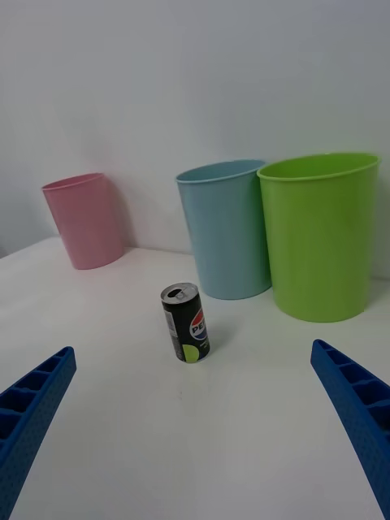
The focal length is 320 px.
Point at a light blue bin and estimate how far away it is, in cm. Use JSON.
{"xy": [226, 231], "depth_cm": 52.3}
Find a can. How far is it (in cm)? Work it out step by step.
Position in the image: (186, 323)
Edge pixels: (176, 284), (196, 362)
Apparent span = √((196 − 176)² + (362 − 284)²) = 81 px
Actual span ≈ 11.4 cm
Depth = focal length × actual span ÷ apparent span = 320 × 11.4 ÷ 81 = 45.0 cm
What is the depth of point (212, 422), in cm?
36.0
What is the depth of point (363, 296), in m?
0.47
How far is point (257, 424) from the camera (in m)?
0.35
